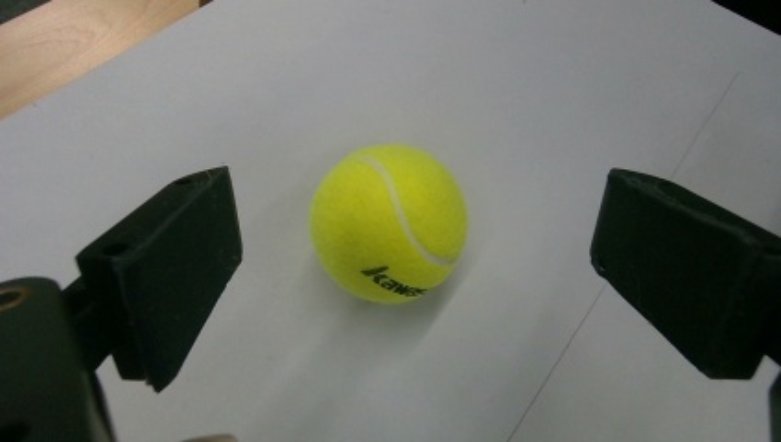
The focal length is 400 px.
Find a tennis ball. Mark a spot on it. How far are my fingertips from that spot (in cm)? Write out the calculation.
Where the fingertips would meet: pixel (408, 203), depth ≈ 10.8 cm
Tennis ball: pixel (389, 223), depth ≈ 14.1 cm
Forward = object depth - fingertip depth = 14.1 - 10.8 = 3.3 cm
Right of the fingertips ≈ -0.5 cm
Down from the fingertips ≈ 0.5 cm
Total distance = √(forward² + right² + down²) = √(3.3² + (-0.5)² + 0.5²) = 3.4 cm
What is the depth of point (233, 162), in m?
0.214
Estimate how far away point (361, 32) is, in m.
0.266
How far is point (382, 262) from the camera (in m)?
0.144
